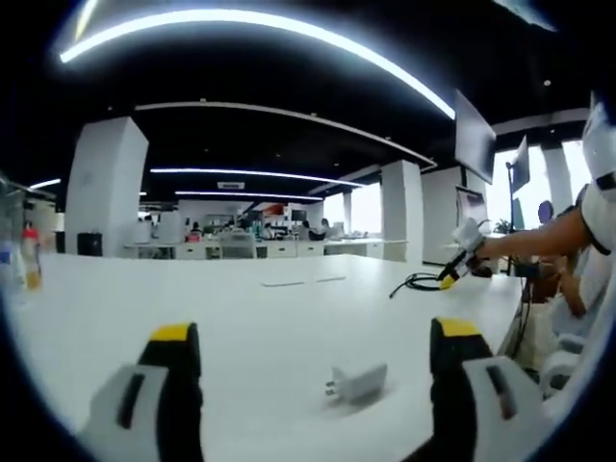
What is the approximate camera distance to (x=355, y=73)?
197.3cm

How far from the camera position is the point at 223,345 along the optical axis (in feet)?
0.81

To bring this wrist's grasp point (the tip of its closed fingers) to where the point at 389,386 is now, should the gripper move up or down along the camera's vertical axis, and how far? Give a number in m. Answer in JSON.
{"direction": "down", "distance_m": 0.122}

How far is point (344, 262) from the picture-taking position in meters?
1.10

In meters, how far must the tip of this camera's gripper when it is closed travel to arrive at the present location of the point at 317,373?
0.14

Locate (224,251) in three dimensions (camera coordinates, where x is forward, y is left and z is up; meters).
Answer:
(2.224, 1.024, -0.258)

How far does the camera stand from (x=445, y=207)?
14.775 ft

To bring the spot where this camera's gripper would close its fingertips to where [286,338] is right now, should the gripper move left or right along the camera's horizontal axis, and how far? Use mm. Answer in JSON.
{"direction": "left", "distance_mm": 38}

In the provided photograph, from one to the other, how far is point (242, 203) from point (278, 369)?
615.9 centimetres

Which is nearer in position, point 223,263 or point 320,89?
point 223,263

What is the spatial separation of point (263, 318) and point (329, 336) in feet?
0.46

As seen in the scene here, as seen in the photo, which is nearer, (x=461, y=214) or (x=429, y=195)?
(x=461, y=214)

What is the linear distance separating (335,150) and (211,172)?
11.102 ft

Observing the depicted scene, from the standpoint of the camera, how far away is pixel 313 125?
3.32 m

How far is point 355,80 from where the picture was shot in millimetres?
2106

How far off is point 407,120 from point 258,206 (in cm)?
477.0

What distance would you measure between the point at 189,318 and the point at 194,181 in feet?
20.24

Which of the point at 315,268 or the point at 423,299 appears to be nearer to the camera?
the point at 423,299

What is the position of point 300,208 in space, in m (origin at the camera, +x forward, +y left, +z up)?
(6.318, 0.345, 0.669)

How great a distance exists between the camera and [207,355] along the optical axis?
0.691 ft

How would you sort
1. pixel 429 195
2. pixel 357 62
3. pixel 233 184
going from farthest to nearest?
pixel 233 184 > pixel 429 195 > pixel 357 62

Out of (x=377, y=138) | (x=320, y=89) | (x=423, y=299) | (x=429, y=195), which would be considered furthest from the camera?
(x=429, y=195)

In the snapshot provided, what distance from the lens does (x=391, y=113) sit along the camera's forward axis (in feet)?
9.19

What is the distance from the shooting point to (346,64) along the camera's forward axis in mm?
1810

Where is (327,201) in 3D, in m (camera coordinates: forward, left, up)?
(6.337, -0.501, 0.885)

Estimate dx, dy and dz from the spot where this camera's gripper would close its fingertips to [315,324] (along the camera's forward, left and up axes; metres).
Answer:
(0.217, -0.009, -0.123)

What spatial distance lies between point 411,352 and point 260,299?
37.0 cm
